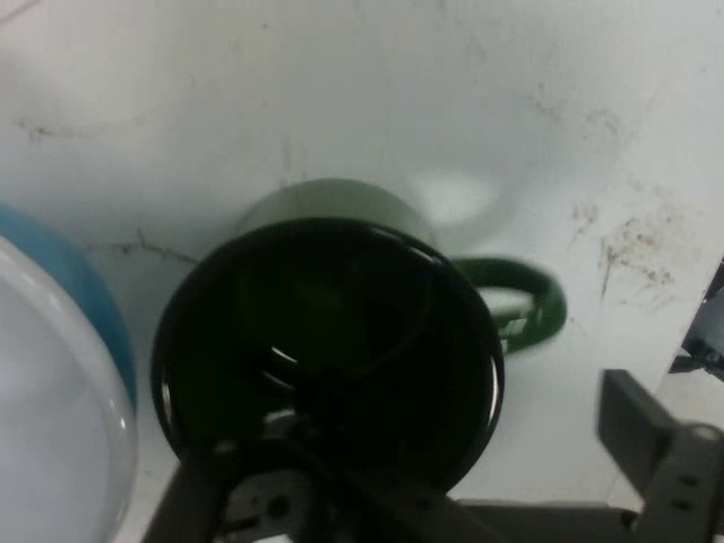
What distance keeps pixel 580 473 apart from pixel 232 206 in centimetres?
18.0

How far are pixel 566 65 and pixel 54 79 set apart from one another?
0.166 meters

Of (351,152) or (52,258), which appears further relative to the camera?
(351,152)

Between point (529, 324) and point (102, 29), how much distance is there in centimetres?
17.4

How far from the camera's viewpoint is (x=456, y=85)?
0.227 metres

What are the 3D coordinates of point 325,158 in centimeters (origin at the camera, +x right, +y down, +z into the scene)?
(-1.3, -3.9, 23.5)

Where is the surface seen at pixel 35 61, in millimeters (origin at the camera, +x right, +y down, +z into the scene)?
(-105, -68, 222)

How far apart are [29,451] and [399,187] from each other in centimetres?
17.8

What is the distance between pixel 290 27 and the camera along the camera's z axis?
0.219m

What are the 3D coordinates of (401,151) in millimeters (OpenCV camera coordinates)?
(13, -41, 235)

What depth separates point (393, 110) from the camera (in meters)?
0.229

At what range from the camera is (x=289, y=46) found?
22.1 centimetres

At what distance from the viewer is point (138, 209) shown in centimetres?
24.1

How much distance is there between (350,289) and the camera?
23.1 cm

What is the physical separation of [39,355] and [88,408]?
2.8 cm

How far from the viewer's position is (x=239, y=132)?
23.1 centimetres

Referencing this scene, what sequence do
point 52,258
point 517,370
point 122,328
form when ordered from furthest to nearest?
point 517,370 > point 122,328 > point 52,258

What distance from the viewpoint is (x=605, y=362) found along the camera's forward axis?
267 mm

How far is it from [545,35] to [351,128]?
0.069 metres

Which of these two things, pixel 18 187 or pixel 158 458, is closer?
pixel 18 187

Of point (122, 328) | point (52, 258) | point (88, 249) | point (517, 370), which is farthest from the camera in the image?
point (517, 370)

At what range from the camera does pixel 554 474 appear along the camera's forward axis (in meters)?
0.287
